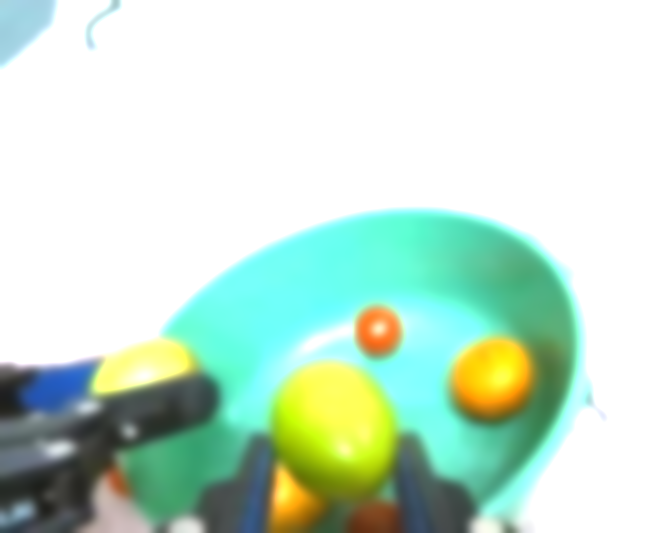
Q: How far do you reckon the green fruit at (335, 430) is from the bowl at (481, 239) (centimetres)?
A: They're about 15.3 cm apart.
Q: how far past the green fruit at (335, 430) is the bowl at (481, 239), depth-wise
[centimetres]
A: 12.1 cm behind.
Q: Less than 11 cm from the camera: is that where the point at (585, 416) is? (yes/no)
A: no
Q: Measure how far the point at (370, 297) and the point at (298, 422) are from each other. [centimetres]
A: Estimated: 17.8 cm.
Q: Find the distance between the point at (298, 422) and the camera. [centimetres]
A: 10.4 cm.
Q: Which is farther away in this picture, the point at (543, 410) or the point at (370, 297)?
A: The point at (370, 297) is deeper.
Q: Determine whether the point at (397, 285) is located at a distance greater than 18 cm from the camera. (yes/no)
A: yes
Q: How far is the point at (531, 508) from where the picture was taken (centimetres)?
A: About 15.5 cm.
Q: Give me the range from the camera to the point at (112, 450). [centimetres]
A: About 10.0 cm from the camera.
